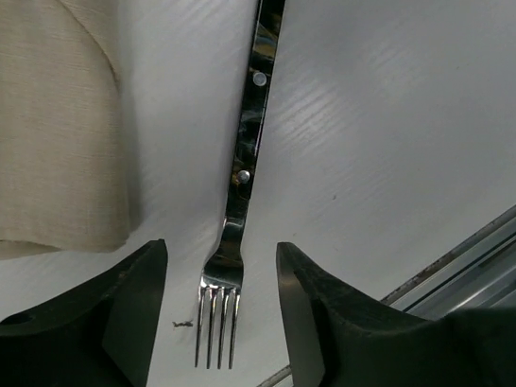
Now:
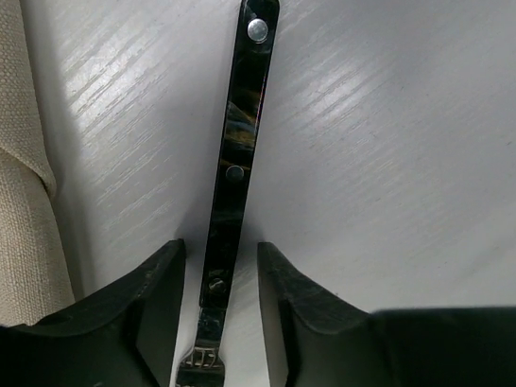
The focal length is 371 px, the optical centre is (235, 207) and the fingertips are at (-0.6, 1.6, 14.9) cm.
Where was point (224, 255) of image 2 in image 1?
[249, 150]
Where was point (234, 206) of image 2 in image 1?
[258, 107]
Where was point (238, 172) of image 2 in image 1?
[262, 78]
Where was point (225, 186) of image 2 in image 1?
[251, 89]
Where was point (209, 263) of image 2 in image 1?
[237, 156]
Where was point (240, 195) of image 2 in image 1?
[263, 98]
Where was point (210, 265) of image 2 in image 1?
[238, 159]
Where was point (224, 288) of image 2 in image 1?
[249, 179]
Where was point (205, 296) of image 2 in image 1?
[232, 186]
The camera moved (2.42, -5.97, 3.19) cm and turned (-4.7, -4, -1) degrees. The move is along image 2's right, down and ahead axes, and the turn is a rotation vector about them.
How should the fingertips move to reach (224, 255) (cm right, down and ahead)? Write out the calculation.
Match in image 1: (249, 150)
Lens distortion: small
Corrected for the turn = (249, 150) rotated by (4.7, 4, 1) degrees = (277, 118)
Parallax in y = 118 - 255 = -137 px
Pixels from centre = 118 - 207 = -89 px
Depth = (focal length × move down - pixels from centre × move ahead) / parallax = (371 × (-5.97) - (-89) × 3.19) / (-137) = (-2214.87 - (-283.91)) / (-137) = -1930.96 / (-137) = 14.1 cm
Right of the camera = (x - centre x) × depth / focal length = (224 - 235) × 14.1 / 371 = -0.4 cm
Down from the camera = (y - centre y) × depth / focal length = (255 - 207) × 14.1 / 371 = 1.8 cm
From the fingertips = (right, down, depth) - fingertips = (-0.4, 1.8, 14.1) - (-0.6, 1.6, 14.9) = (0.2, 0.2, -0.8) cm
Is that point where the fingertips would close? yes
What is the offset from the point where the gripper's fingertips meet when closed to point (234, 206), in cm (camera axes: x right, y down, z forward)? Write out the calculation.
Match in image 1: (258, 107)
Lens distortion: small
Corrected for the turn = (258, 107) rotated by (4.7, 4, 1) degrees = (287, 73)
Parallax in y = 73 - 206 = -133 px
Pixels from centre = 73 - 207 = -134 px
Depth = (focal length × move down - pixels from centre × move ahead) / parallax = (371 × (-5.97) - (-134) × 3.19) / (-133) = (-2214.87 - (-427.46)) / (-133) = -1787.41 / (-133) = 13.4 cm
Right of the camera = (x - centre x) × depth / focal length = (234 - 235) × 13.4 / 371 = 0.0 cm
Down from the camera = (y - centre y) × depth / focal length = (206 - 207) × 13.4 / 371 = 0.0 cm
From the fingertips = (right, down, depth) - fingertips = (0.0, 0.0, 13.4) - (-0.6, 1.6, 14.9) = (0.6, -1.6, -1.5) cm
Is that point where the fingertips would close? no
